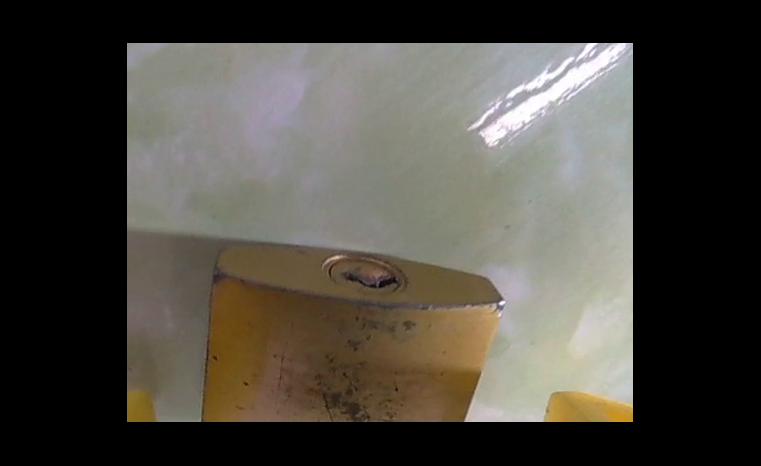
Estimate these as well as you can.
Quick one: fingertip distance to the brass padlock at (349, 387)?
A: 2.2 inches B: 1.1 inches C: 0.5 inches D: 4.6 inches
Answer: C
